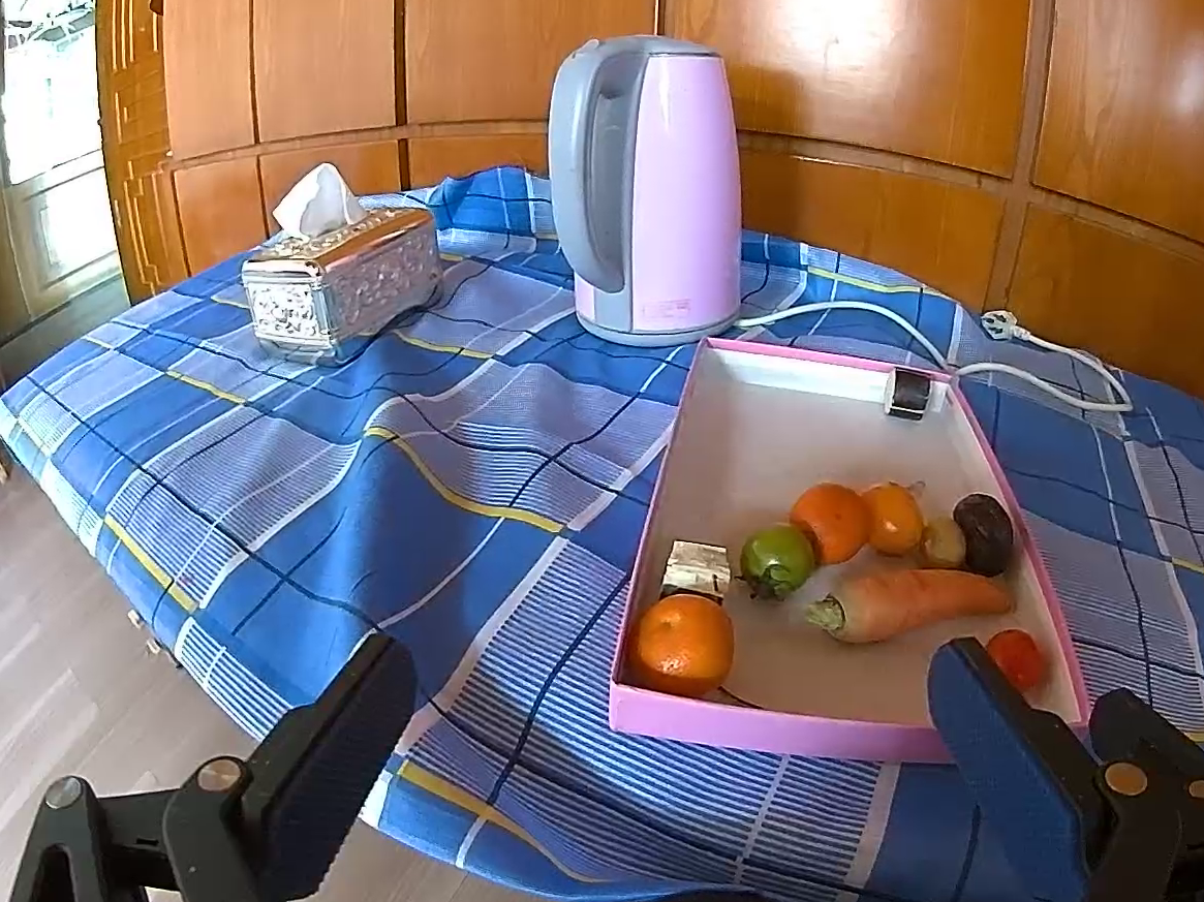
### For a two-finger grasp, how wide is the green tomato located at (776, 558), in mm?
33 mm

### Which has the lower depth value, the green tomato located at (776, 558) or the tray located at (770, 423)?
The green tomato

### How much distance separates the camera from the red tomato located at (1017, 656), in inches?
9.0 in

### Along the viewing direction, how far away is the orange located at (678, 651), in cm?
21.8 cm

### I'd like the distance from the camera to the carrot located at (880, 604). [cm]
24.6 cm

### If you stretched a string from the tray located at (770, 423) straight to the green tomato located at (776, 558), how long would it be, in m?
0.160 m

